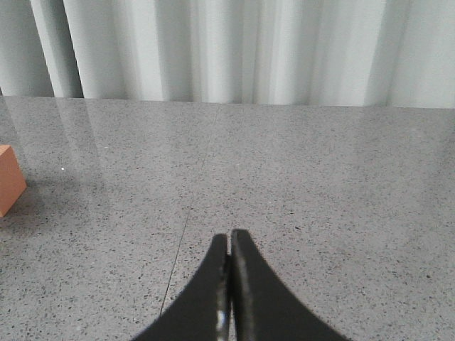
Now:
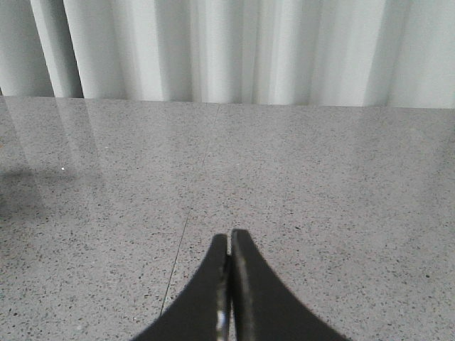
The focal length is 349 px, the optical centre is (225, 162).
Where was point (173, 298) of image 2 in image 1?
[172, 299]
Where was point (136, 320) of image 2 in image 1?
[135, 321]
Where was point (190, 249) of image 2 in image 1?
[190, 249]
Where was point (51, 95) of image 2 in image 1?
[51, 95]
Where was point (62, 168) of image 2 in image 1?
[62, 168]
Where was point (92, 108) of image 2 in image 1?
[92, 108]
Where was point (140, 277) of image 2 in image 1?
[140, 277]
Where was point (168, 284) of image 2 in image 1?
[168, 284]
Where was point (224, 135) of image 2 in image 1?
[224, 135]
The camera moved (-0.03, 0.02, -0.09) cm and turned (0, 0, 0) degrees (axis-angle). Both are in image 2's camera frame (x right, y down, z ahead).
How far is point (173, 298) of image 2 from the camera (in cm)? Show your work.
Match in image 1: (172, 299)
Lens distortion: small
Without the rotation = (172, 299) rotated by (0, 0, 0) degrees = (172, 299)
Disparity in x = 172 - 173 = -1 px, too small to triangulate
Estimated depth ~ 30.7 cm
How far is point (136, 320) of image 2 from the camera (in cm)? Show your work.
Match in image 1: (135, 321)
Lens distortion: small
Without the rotation = (135, 321) rotated by (0, 0, 0) degrees = (135, 321)
Disparity in x = 135 - 136 = -1 px, too small to triangulate
Estimated depth ~ 29.0 cm
